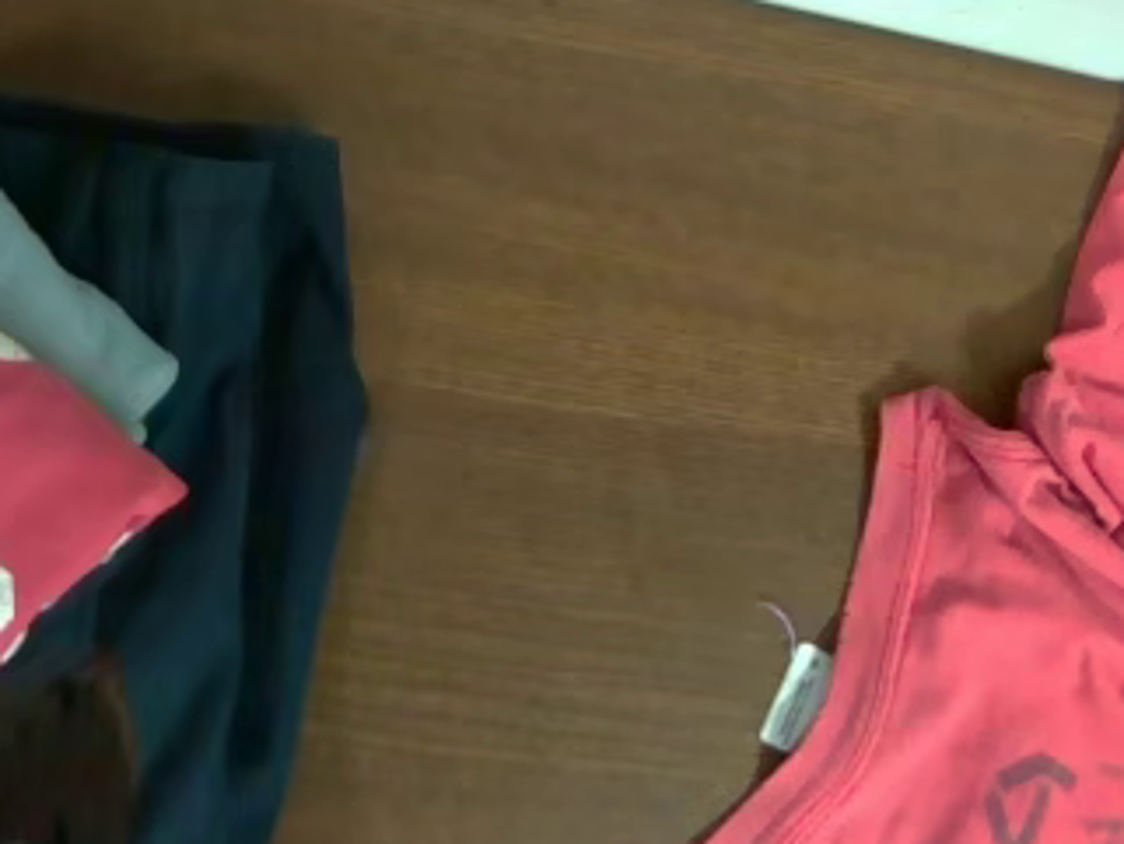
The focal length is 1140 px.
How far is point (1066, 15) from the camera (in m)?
0.376
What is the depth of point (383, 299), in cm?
34.1
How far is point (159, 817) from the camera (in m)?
0.268
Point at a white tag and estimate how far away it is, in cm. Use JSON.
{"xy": [800, 698], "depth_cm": 35.0}
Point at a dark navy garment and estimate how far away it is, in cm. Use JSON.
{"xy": [183, 218], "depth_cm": 28.6}
